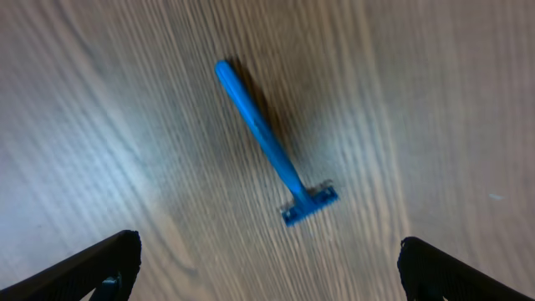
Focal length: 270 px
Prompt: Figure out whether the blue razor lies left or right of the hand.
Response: right

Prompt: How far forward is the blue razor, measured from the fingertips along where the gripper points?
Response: 7.5 centimeters

